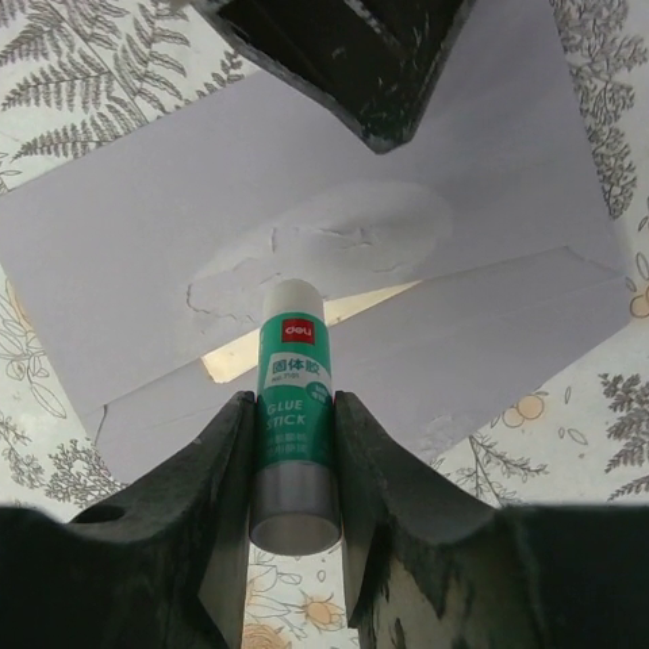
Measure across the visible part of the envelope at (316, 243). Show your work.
Actual span ≈ 22.0 cm
Edges: (38, 332), (590, 157)
Apparent span = √((590 − 38)² + (332 − 157)²) = 579 px
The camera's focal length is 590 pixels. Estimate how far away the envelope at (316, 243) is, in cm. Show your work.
Distance from the camera = focal length × actual span / apparent span = 590 × 22.0 / 579 = 22.4 cm
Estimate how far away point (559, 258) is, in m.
0.204
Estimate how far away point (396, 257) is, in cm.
21.2
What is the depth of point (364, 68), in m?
0.142
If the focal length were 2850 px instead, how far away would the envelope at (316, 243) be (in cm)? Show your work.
Distance from the camera = focal length × actual span / apparent span = 2850 × 22.0 / 579 = 108.3 cm
